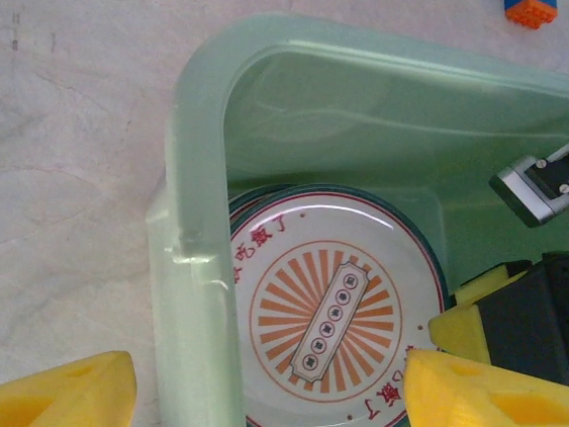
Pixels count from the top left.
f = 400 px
1. Tell me the distance from the viewpoint to the point at <269, 305>. (Unit: millimetres) Format: JSON
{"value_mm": 277}
2. In the actual world, the point at <482, 300> is how far from the point at <424, 335>, in millimetres? Format: JSON
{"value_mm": 93}
3. If I'm looking through this camera, how far away is the point at <423, 227>, in millimetres? Format: JSON
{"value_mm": 418}
4. please estimate depth for the point at <70, 400>
(Unit: millimetres) Format: JSON
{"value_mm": 65}
5. Tell me how far into the scene the point at <266, 377> sits, measured from the camera. (Unit: millimetres) Format: JSON
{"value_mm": 271}
6. Depth reading at the point at <533, 110>, in millimetres? Format: JSON
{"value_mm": 223}
7. What distance is the point at <482, 300> from the camera at, in millimetres? Format: JSON
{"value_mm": 215}
8. Where along the depth axis is the point at <424, 335>, counting from the camera, in millimetres? Format: JSON
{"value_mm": 297}
